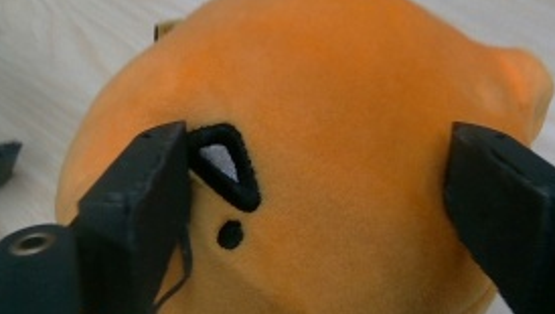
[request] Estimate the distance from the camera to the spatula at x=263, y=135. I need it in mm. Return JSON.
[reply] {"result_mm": null}
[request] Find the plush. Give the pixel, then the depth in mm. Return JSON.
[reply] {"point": [329, 132], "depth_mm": 92}
